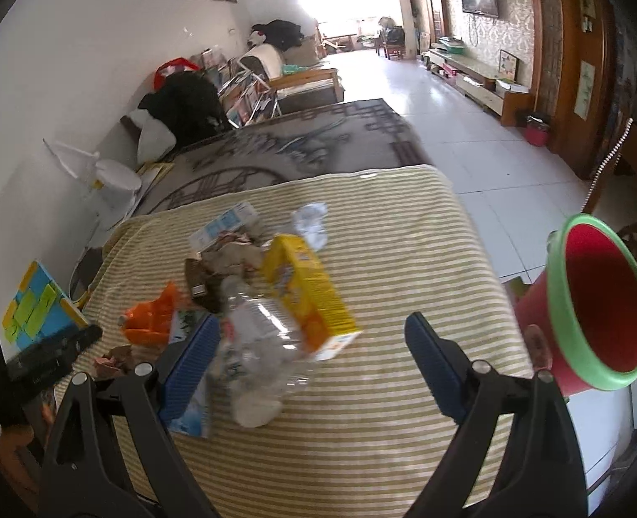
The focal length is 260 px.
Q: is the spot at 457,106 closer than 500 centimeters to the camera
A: Yes
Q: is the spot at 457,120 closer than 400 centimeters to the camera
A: Yes
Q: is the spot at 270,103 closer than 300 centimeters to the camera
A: Yes
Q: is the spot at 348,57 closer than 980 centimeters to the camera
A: Yes
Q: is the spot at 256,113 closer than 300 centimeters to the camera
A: Yes
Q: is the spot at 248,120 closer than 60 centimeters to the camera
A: No
